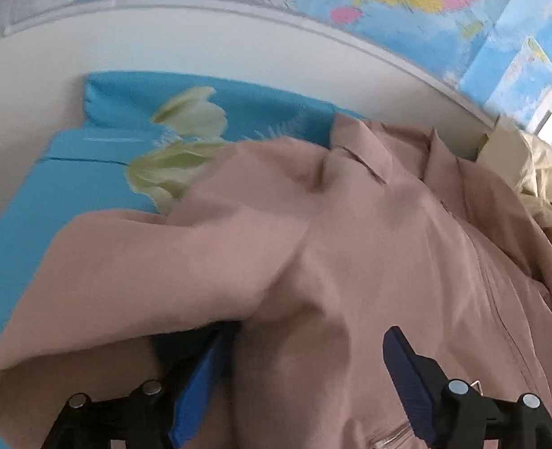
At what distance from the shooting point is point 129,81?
293 millimetres

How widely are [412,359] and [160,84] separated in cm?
37.4

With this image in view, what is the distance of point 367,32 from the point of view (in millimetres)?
276

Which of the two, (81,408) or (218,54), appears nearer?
(81,408)

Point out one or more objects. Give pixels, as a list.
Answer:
- zip pocket (386, 439)
- sleeve (144, 267)
- large pink jacket (369, 232)

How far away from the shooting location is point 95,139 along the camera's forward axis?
24.3 centimetres

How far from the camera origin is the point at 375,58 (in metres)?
0.30

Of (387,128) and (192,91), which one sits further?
(387,128)

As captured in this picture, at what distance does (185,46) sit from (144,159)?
166 millimetres

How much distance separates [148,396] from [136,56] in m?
0.37

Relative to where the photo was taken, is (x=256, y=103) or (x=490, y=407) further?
(x=256, y=103)

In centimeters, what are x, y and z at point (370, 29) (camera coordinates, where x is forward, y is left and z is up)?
(27.2, -10.8, 24.9)

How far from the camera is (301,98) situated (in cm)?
34.0

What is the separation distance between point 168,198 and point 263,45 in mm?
225

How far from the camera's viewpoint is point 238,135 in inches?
13.41

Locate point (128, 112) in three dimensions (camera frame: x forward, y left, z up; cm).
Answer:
(30.4, 19.0, 14.9)

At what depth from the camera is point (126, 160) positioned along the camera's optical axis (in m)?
0.23

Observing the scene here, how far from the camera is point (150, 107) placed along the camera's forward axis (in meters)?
0.31
